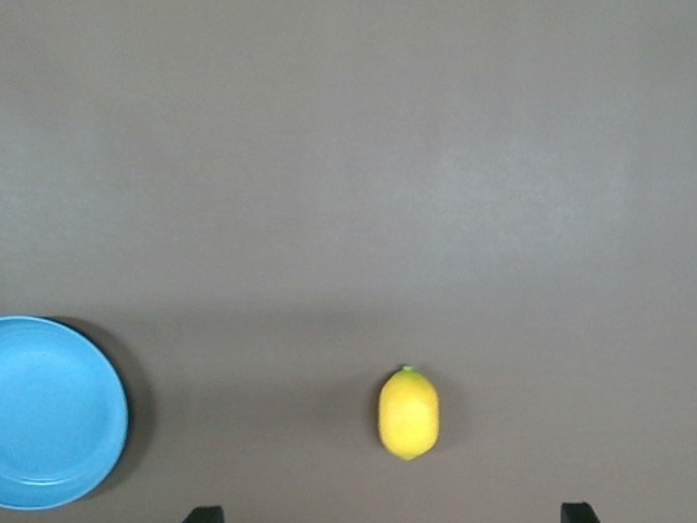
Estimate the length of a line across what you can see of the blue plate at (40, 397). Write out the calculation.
Real span ≈ 19.3 cm
Opposite edges: (42, 318), (42, 509)
Span in the image = 509 − 318 = 191 px
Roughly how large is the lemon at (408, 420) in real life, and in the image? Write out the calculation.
Real span ≈ 9.2 cm
Opposite edges: (408, 366), (408, 458)
Span in the image = 458 − 366 = 92 px
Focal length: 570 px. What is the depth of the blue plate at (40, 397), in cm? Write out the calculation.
Depth = focal length × real span ÷ span in the image = 570 × 19.3 ÷ 191 = 57.6 cm
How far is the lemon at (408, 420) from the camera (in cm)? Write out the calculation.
Depth = focal length × real span ÷ span in the image = 570 × 9.2 ÷ 92 = 57.0 cm
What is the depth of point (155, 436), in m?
0.597
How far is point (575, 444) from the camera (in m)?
0.619
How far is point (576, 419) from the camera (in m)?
0.616
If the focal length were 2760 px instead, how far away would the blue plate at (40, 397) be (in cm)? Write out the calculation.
Depth = focal length × real span ÷ span in the image = 2760 × 19.3 ÷ 191 = 278.9 cm
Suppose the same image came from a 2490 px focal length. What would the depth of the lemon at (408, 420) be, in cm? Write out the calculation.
Depth = focal length × real span ÷ span in the image = 2490 × 9.2 ÷ 92 = 249.0 cm
